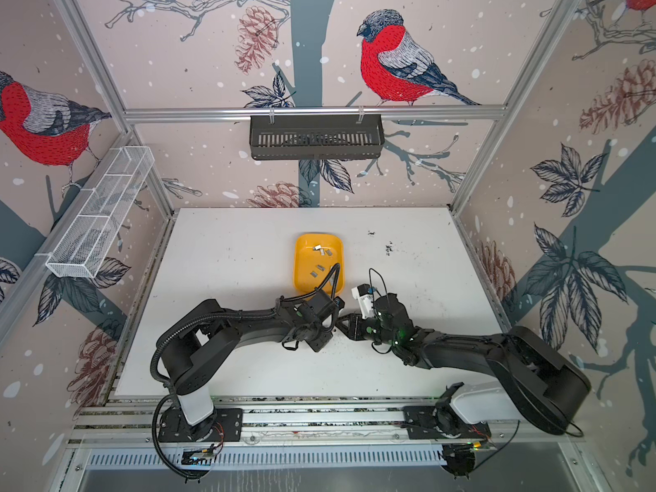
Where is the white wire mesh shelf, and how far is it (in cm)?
(100, 208), 80.6 cm
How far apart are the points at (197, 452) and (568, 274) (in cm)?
100.0
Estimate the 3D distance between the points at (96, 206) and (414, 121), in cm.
98.7
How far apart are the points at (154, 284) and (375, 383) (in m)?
0.765
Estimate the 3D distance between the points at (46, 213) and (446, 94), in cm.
113.7
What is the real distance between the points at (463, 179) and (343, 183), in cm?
46.4
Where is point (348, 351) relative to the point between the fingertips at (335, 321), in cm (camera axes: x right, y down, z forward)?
3.7, 8.7, -0.1
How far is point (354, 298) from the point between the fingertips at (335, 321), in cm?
9.8
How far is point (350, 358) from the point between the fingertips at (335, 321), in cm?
11.2
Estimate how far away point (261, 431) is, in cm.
74.3
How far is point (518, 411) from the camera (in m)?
0.465
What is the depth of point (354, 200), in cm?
124.8
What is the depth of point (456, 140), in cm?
104.6
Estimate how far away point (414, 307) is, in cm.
95.8
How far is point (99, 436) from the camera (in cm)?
74.2
